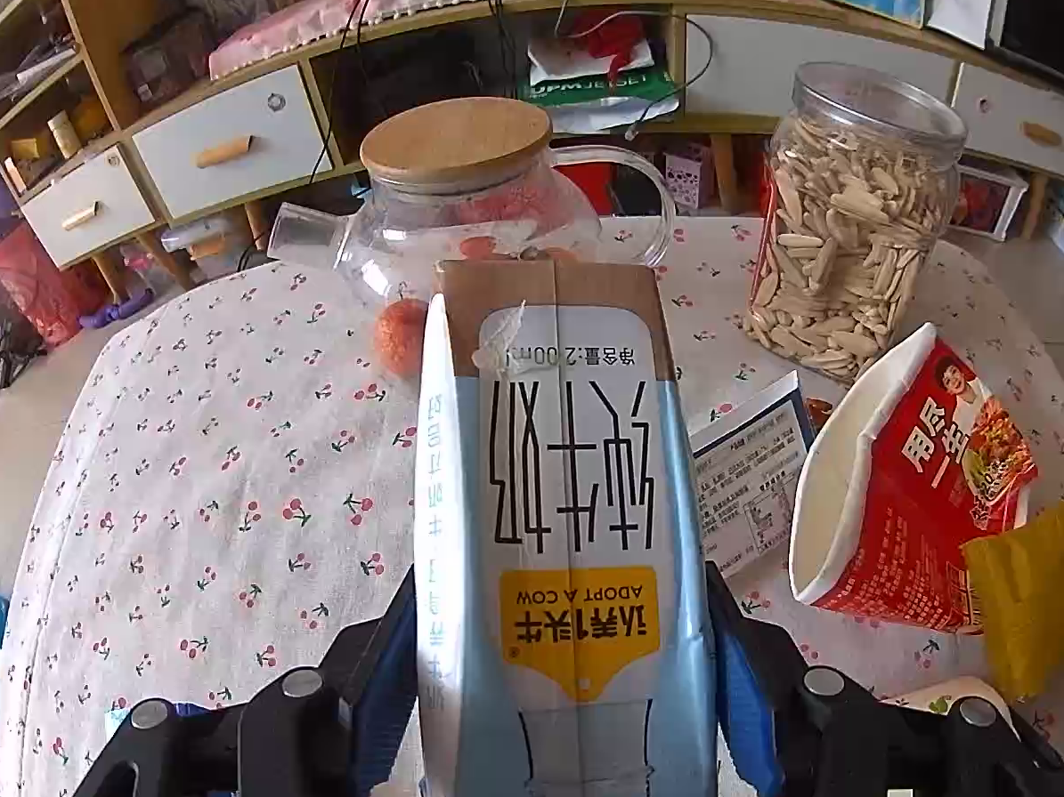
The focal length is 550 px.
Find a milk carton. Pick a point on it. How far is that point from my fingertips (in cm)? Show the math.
Where the fingertips would meet: pixel (562, 584), depth ≈ 13.1 cm
Milk carton: pixel (566, 566), depth ≈ 9.1 cm
Ahead = object depth − fingertip depth = 9.1 − 13.1 = -4.0 cm
Right of the fingertips ≈ 0.1 cm
Down from the fingertips ≈ -1.4 cm
Distance = √(ahead² + right² + down²) = √((-4.0)² + 0.1² + (-1.4)²) = 4.2 cm
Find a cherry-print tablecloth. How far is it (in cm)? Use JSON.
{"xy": [201, 477], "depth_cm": 26.7}
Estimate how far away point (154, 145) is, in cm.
64.1
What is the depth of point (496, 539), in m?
0.09
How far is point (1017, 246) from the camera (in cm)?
83.6
